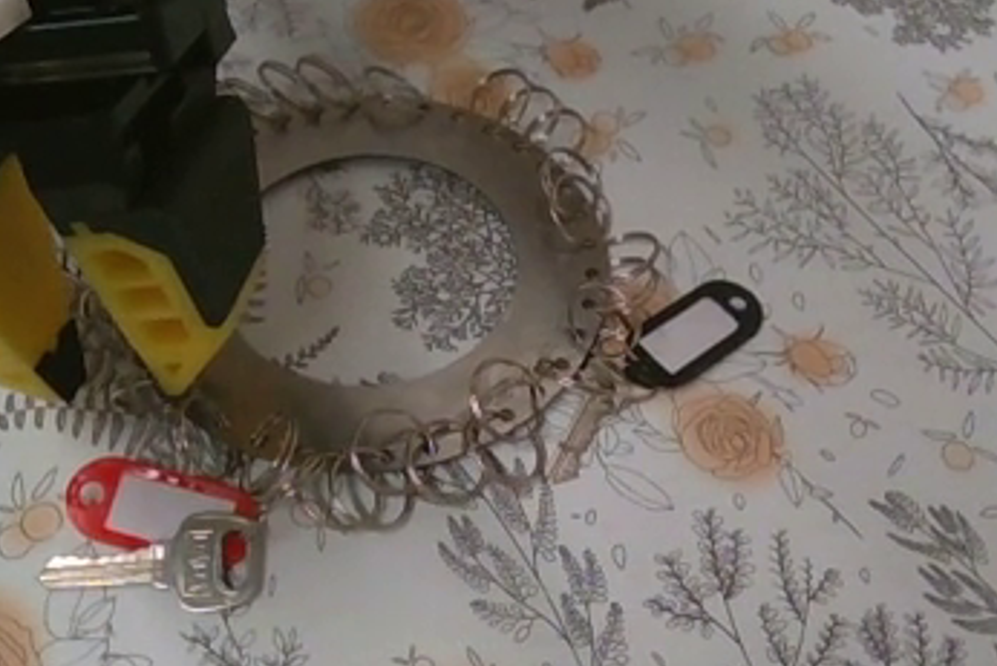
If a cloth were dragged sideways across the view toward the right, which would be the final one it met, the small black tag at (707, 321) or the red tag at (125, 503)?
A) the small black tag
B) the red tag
A)
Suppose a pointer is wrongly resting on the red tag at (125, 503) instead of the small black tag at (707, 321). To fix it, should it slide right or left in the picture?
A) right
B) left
A)
